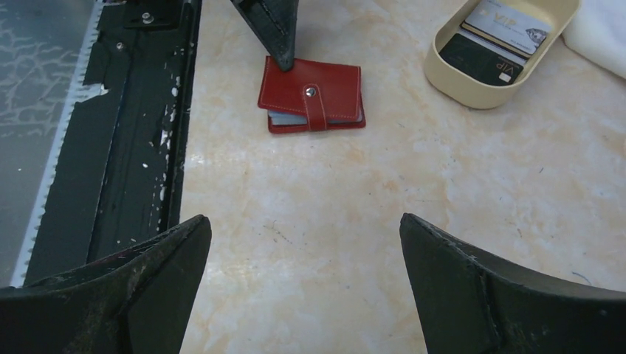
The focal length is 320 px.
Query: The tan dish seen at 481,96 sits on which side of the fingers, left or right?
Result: right
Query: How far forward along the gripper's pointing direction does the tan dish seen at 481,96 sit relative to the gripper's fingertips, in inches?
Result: 7.5 inches
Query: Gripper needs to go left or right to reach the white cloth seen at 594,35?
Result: right
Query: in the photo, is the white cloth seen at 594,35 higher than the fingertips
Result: yes
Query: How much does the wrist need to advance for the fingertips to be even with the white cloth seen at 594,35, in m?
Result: 0.266 meters
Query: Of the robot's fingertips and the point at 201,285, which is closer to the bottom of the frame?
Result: the point at 201,285
